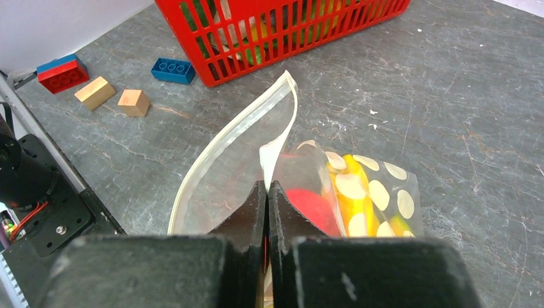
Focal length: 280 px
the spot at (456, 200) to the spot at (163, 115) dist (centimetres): 42
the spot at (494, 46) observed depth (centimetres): 45
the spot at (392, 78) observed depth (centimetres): 43
